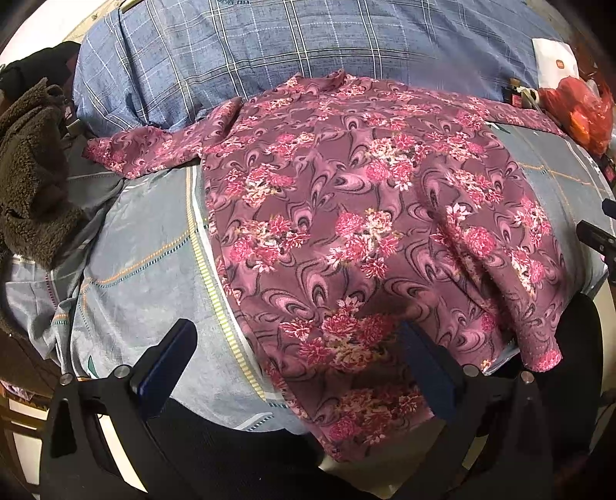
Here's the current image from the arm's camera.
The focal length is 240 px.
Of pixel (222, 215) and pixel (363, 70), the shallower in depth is pixel (222, 215).
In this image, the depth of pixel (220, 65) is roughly 36 cm.
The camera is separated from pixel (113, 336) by 19 cm.
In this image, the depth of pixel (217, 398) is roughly 16 cm.
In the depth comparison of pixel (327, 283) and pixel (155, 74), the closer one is pixel (327, 283).
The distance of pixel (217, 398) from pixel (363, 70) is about 58 cm.
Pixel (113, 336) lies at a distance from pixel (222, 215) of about 19 cm.
